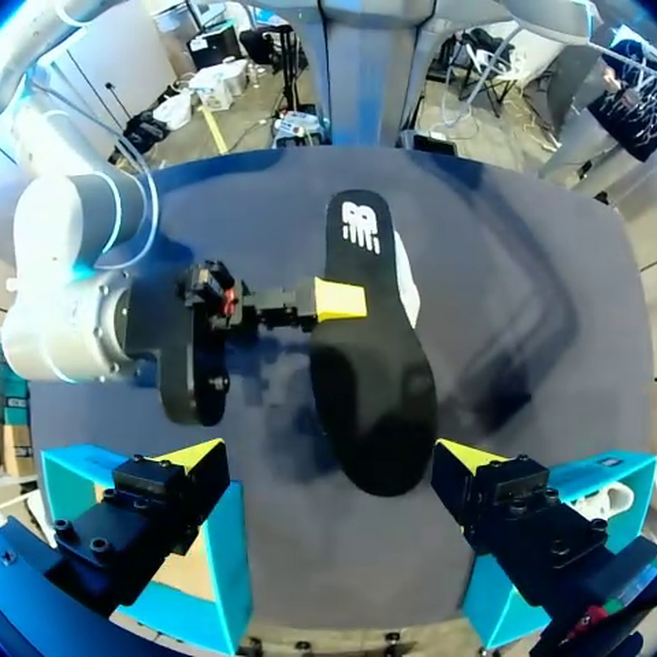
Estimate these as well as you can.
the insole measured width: 3.1 inches.
